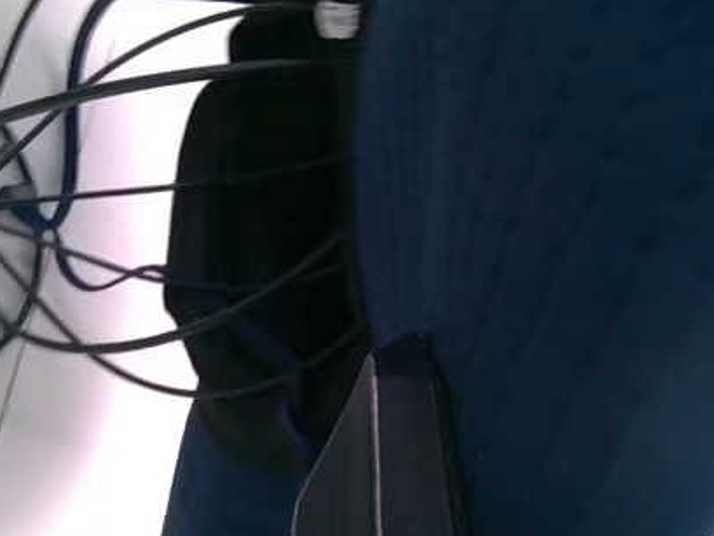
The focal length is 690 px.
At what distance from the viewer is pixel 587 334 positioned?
0.06 m

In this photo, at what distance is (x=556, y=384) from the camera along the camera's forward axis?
64 mm

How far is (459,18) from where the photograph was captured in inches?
3.45

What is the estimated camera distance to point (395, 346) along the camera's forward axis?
3.40 inches

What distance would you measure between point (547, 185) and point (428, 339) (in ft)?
0.09

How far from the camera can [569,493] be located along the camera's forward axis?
0.06 m

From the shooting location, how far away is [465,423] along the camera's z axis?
7.3 centimetres

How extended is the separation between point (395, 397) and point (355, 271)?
53 mm

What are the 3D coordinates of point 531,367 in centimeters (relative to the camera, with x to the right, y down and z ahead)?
(1.7, 1.0, 6.7)

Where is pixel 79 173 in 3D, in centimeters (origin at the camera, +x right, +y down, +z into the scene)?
(-14.2, -4.8, 35.0)

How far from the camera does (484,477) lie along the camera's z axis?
2.66 inches

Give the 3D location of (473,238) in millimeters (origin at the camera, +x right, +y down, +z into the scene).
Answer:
(13, -3, 79)

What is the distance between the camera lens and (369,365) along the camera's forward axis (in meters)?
0.08

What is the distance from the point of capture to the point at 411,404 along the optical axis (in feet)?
0.24

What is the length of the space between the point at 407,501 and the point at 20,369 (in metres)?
0.29
